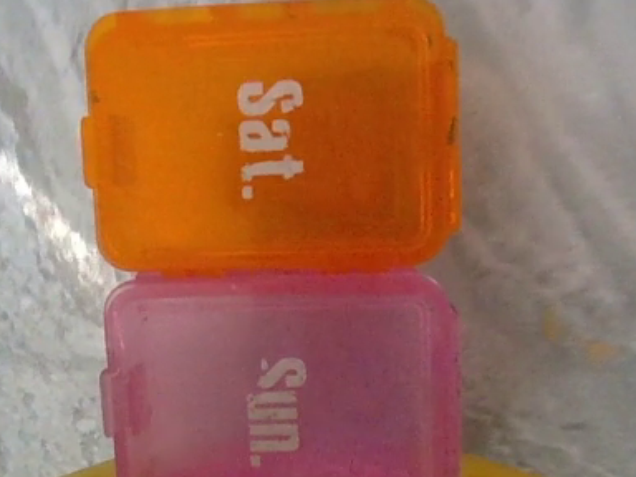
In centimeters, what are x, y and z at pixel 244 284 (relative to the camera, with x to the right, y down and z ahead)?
(-0.8, 0.5, 7.0)

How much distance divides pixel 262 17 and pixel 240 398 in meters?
0.042

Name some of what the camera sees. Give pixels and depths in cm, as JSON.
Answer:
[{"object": "marble table", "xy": [625, 176], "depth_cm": 9.3}, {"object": "orange box", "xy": [274, 130], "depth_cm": 6.8}, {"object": "containers", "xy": [277, 342], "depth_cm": 7.1}, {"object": "pink box", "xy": [280, 388], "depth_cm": 7.2}]

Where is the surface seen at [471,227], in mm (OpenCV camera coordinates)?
(22, -2, 96)

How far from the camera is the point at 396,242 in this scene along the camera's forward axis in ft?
0.227

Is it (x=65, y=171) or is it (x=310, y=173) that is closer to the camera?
(x=310, y=173)

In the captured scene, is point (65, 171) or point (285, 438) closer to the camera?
point (285, 438)

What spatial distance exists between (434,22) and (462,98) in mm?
28

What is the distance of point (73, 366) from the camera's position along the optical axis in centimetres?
10.6

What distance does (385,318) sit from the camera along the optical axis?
0.070 metres

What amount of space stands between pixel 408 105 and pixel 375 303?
2.1 centimetres

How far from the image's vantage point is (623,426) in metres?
0.096

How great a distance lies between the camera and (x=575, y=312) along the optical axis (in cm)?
9.5

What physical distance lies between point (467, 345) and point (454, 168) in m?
0.038

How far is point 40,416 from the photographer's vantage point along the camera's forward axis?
10.7 cm

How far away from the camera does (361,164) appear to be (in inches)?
2.68

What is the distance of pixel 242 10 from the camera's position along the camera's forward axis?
68 millimetres
